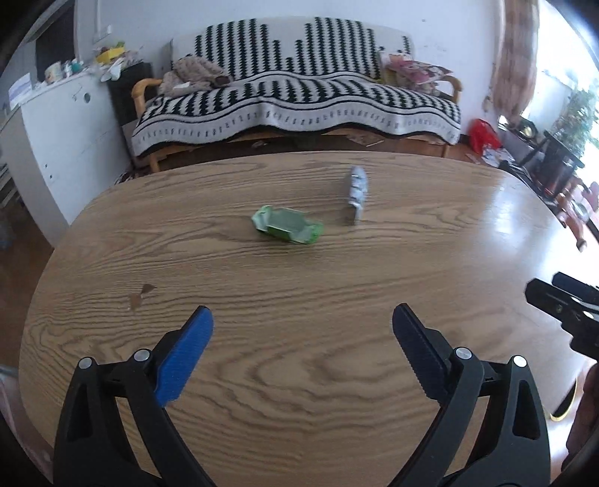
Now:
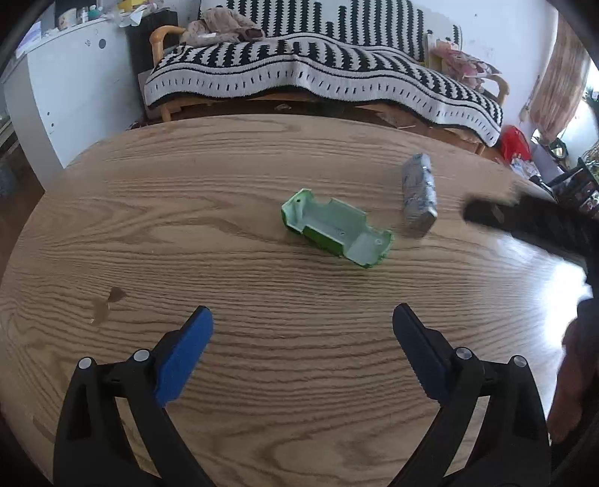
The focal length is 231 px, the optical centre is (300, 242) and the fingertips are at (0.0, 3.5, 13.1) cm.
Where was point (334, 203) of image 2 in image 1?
[285, 211]
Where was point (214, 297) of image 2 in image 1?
[216, 278]
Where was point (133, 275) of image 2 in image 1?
[158, 275]
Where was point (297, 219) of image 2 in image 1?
[264, 225]
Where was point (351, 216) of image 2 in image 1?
[296, 216]
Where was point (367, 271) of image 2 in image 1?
[311, 250]
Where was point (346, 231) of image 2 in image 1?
[293, 225]
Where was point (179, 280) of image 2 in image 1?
[192, 272]
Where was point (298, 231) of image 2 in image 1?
[264, 231]
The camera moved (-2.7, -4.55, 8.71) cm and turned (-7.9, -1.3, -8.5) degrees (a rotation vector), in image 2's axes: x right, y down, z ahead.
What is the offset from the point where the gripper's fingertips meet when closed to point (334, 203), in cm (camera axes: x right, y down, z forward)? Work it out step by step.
Match in image 1: (285, 211)
Lens distortion: small
Corrected for the turn = (285, 211) rotated by (7.9, 1.3, 8.5) degrees = (297, 176)
Disparity in x = 297 - 334 = -37 px
Pixels from centre = 297 - 300 = -3 px
Depth = (focal length * move right - pixels from centre * move ahead) / disparity = (231 * (-2.7) - (-3) * 8.71) / (-37) = (-623.7 - (-26.13)) / (-37) = -597.57 / (-37) = 16.2 cm
Right of the camera = (x - centre x) * depth / focal length = (334 - 300) * 16.2 / 231 = 2.4 cm
Down from the camera = (y - centre y) * depth / focal length = (203 - 242) * 16.2 / 231 = -2.7 cm
From the fingertips = (right, down, depth) - fingertips = (2.4, -2.7, 16.2) - (0.0, 3.5, 13.1) = (2.4, -6.2, 3.1) cm
Between the fingers? no
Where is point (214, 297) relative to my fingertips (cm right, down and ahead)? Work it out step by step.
Match in image 1: (216, 278)
Lens distortion: small
Corrected for the turn = (216, 278) rotated by (7.9, 1.3, 8.5) degrees = (221, 234)
Disparity in y = 234 - 297 = -63 px
Pixels from centre = 234 - 242 = -8 px
Depth = (focal length * move down - pixels from centre * move ahead) / disparity = (231 * (-4.55) - (-8) * 8.71) / (-63) = (-1051.05 - (-69.68)) / (-63) = -981.37 / (-63) = 15.6 cm
Right of the camera ≈ -6.3 cm
Down from the camera ≈ 4.0 cm
From the fingertips = (right, down, depth) - fingertips = (-6.3, 4.0, 15.6) - (0.0, 3.5, 13.1) = (-6.3, 0.5, 2.5) cm
Between the fingers? no
